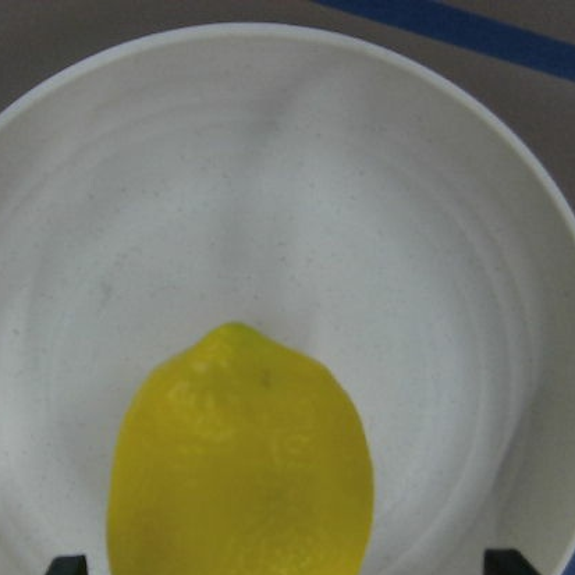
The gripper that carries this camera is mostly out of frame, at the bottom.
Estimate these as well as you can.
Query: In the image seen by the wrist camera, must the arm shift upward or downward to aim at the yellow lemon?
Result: Shift up, then it points at the yellow lemon.
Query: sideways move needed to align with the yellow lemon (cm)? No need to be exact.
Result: Estimate: 1cm to the left.
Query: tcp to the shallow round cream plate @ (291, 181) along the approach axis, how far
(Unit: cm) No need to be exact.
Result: 4cm ahead.
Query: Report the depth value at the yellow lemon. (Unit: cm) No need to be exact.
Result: It's 14cm away.
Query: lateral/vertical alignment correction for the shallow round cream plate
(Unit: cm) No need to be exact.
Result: 0cm to the right and 10cm up should do it.
